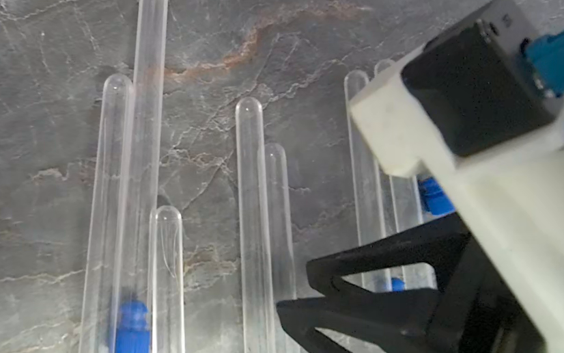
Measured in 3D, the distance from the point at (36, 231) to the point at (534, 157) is 6.5 inches.
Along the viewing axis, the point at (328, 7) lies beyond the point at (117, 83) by 3.7 inches.
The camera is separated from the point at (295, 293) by 10.1 inches.
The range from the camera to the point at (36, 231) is 6.6 inches.
